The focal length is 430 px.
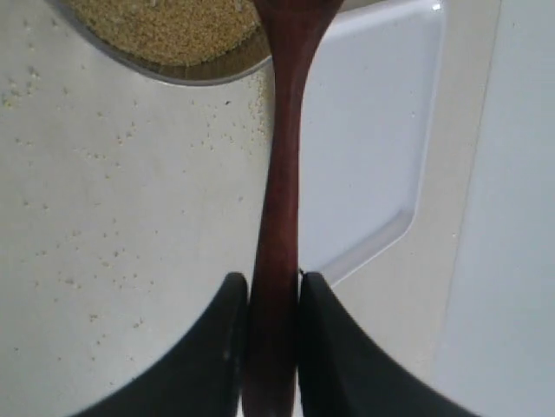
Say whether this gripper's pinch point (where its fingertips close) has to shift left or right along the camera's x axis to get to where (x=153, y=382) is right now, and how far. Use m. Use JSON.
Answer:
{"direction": "left", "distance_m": 0.019}

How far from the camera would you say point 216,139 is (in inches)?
11.24

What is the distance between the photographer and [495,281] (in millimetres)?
626

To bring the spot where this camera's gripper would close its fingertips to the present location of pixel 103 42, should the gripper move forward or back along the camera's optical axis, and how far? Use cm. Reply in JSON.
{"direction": "forward", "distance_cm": 4.4}

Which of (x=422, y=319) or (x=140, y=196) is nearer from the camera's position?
(x=140, y=196)

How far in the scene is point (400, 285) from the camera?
58.1cm

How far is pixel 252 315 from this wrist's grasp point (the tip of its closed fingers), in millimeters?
19

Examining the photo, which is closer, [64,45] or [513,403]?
[64,45]

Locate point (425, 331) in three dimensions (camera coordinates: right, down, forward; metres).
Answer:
(0.251, 0.236, 0.723)

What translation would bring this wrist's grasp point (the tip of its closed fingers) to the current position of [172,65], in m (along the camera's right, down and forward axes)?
(-0.046, -0.088, 0.074)

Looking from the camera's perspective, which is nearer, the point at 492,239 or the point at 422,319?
the point at 492,239

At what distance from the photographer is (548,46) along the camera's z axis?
44.1 centimetres

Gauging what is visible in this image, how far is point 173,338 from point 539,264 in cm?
47.5

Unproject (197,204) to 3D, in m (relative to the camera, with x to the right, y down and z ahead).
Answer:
(-0.054, 0.010, 0.297)

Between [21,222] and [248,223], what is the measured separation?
0.159 metres

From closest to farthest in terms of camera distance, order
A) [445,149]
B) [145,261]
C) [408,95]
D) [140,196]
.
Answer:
[140,196] < [145,261] < [408,95] < [445,149]

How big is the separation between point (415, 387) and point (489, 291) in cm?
66.0

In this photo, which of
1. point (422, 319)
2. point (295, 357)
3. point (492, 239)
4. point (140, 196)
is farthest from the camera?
point (422, 319)

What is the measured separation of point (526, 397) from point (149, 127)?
71.9cm

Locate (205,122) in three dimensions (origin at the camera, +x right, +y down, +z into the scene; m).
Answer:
(-0.045, -0.044, 0.275)

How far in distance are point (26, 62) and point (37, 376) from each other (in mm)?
189

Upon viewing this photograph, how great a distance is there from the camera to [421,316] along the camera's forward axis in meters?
0.681

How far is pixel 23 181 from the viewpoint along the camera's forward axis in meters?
0.218

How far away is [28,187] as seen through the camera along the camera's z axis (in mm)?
220

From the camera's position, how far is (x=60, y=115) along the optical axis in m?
0.217

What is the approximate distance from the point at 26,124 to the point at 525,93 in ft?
1.603

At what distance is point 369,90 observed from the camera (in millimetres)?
370
